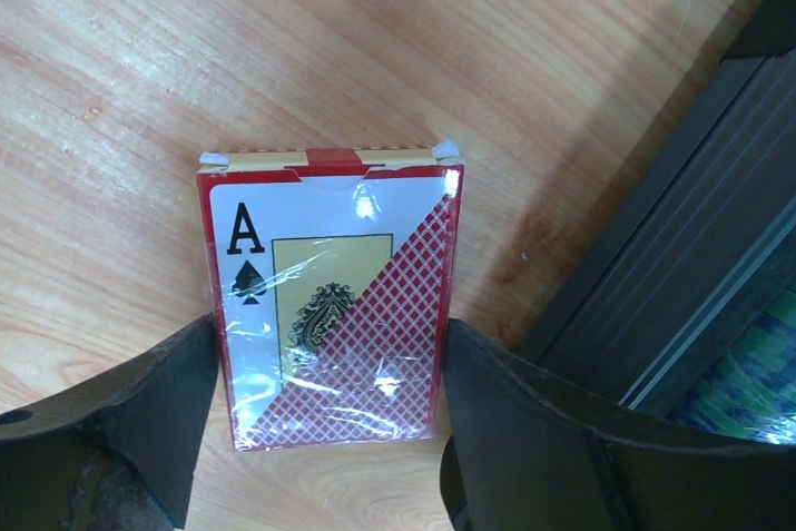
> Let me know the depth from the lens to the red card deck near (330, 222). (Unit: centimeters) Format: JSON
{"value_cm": 11.7}
